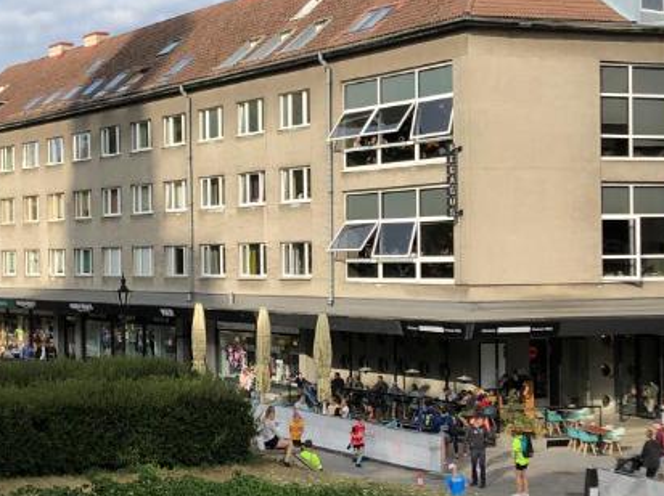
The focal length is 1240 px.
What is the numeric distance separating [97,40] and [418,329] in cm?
3745

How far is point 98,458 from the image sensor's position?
25439 millimetres

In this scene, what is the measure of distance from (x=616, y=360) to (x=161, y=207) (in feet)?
69.2

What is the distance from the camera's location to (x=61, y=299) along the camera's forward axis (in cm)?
5717

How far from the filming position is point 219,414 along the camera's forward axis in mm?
27272

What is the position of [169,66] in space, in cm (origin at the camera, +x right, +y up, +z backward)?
(-715, 798, -5406)

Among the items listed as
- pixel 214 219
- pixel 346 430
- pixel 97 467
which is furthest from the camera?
pixel 214 219

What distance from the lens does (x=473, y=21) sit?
3663 centimetres

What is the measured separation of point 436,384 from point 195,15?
25.8m

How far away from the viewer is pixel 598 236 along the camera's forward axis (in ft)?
125

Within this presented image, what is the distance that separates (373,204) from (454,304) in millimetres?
5600

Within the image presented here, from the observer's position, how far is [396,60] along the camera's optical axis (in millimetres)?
39624

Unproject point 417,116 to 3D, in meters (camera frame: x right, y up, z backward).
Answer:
(2.60, 4.08, -38.82)

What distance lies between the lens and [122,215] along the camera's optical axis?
5496 cm

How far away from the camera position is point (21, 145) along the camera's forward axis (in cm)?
6369

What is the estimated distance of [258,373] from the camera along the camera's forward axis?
37.8 meters

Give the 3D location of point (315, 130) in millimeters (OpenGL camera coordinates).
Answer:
(-588, 4057, -43015)

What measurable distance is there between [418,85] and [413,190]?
3235 millimetres

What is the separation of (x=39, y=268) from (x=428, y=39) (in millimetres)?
31099

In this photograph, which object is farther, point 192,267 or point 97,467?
point 192,267

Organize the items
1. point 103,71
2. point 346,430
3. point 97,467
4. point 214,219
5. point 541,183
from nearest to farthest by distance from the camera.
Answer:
point 97,467, point 346,430, point 541,183, point 214,219, point 103,71

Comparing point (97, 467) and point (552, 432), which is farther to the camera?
point (552, 432)

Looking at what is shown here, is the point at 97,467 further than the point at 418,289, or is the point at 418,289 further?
the point at 418,289
